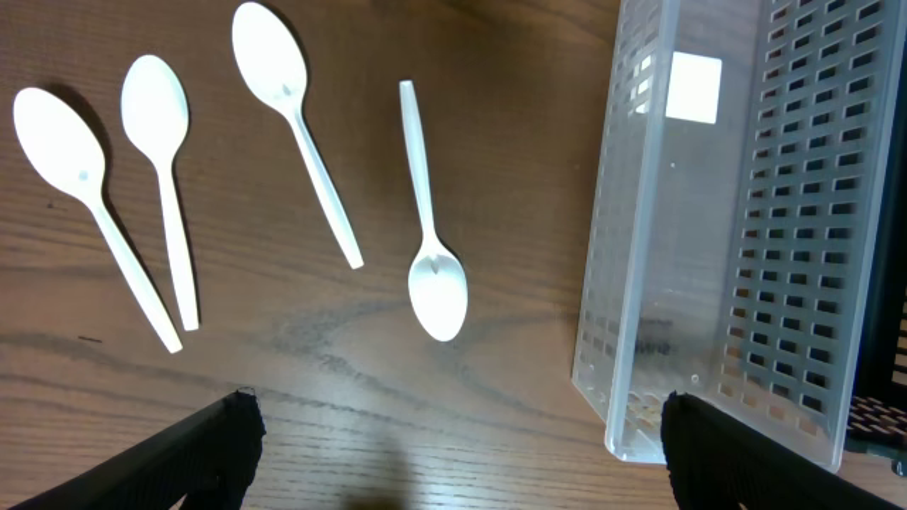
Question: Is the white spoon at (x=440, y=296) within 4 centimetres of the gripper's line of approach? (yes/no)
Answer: no

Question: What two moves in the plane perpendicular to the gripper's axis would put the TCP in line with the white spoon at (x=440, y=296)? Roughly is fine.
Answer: Aligning the claw with the white spoon at (x=440, y=296) in the tool frame takes 0.01 metres left and 0.08 metres down.

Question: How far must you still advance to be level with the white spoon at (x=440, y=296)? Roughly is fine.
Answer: The fingertips would come level with the white spoon at (x=440, y=296) after a forward move of 0.19 metres.

